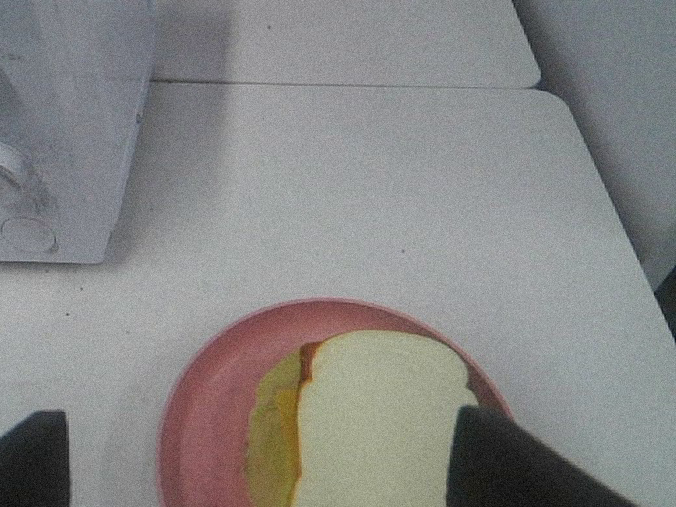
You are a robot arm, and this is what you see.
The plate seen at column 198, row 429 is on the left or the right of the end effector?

left

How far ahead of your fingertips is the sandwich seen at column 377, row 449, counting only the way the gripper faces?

8 in

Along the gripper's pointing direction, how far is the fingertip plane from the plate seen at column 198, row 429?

10 in

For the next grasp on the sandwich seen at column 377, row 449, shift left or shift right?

right

